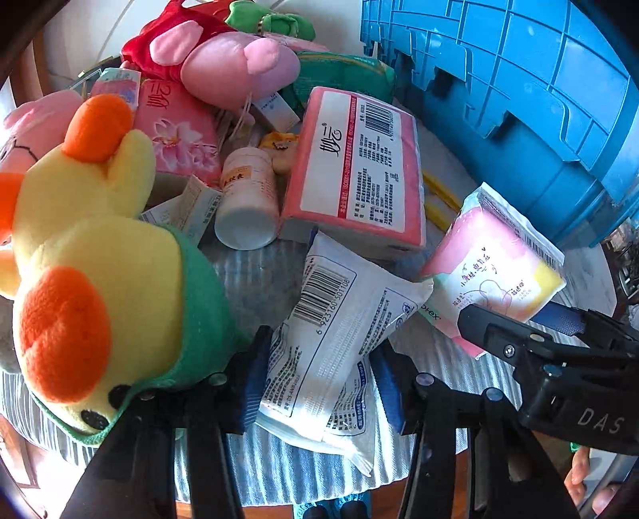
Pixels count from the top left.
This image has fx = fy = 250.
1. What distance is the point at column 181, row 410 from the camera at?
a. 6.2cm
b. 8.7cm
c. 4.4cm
a
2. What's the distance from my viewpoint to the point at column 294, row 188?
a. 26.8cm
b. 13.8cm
b
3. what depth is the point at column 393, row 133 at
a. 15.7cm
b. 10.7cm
a
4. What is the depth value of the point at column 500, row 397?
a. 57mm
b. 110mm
a
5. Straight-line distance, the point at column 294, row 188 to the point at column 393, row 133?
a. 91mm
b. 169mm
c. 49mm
a
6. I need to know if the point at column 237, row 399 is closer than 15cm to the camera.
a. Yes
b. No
a
